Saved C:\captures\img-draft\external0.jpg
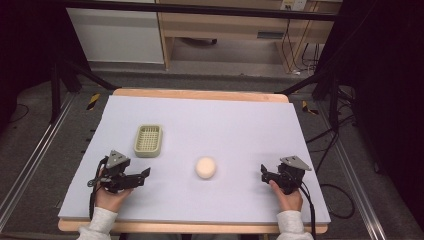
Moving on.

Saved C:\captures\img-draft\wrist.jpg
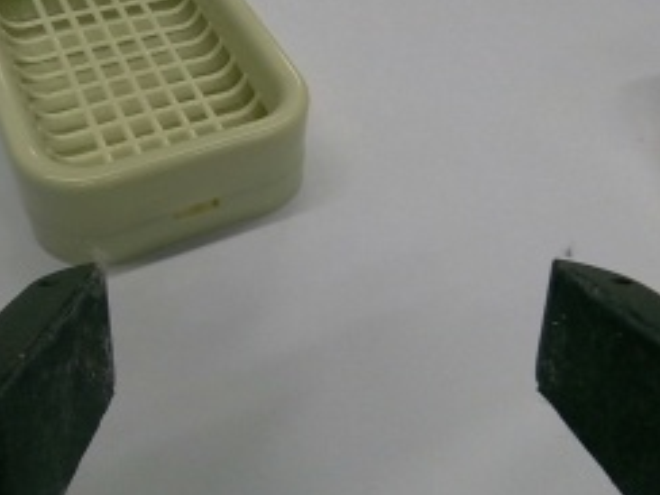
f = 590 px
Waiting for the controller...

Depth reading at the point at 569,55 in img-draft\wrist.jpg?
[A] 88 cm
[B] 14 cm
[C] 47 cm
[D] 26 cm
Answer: D
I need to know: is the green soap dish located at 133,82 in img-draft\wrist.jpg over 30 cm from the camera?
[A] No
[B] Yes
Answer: A
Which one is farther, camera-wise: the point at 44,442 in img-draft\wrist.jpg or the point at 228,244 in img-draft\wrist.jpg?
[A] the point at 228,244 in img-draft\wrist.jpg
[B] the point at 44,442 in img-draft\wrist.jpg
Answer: A
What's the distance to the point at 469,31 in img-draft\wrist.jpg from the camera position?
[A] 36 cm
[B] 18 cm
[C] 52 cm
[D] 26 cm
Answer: D
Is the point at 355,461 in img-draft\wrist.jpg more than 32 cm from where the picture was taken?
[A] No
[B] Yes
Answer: A
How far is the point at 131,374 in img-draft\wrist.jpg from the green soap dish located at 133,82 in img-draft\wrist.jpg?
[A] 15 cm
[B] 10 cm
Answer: B
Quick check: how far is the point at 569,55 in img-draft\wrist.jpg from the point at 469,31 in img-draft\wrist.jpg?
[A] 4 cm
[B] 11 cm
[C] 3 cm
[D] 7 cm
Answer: A
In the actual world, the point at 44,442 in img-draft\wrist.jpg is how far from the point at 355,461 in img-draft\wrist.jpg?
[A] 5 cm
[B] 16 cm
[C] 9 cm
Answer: C
